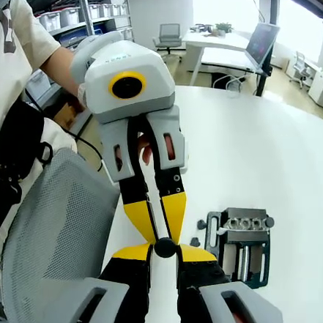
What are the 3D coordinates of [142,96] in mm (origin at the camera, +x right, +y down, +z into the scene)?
(-15, -53, 118)

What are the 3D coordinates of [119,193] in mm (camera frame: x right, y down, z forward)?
(-100, 75, 356)

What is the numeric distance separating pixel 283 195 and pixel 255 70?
0.476m

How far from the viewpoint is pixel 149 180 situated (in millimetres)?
337

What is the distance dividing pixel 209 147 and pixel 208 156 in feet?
0.111

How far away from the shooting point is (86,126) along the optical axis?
68.31 inches

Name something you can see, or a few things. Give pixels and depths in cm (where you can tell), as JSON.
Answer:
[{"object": "grey vise", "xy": [245, 241], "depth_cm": 20.6}, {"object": "small black rubber stopper", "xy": [164, 246], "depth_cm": 11.6}, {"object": "grey mesh chair", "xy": [58, 226]}]

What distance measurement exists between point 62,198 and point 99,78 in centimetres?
23.8

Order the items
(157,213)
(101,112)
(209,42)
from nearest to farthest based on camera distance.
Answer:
(101,112)
(157,213)
(209,42)

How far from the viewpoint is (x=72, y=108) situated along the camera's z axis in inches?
60.92

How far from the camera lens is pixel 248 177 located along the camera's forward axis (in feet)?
1.042

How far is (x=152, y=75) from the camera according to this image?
0.098m

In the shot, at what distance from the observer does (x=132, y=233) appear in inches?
10.65

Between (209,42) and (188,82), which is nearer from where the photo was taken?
(209,42)

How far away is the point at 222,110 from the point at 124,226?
0.447 metres

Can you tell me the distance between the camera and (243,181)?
1.029 feet

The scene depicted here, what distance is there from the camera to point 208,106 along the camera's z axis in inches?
19.15

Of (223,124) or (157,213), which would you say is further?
(223,124)
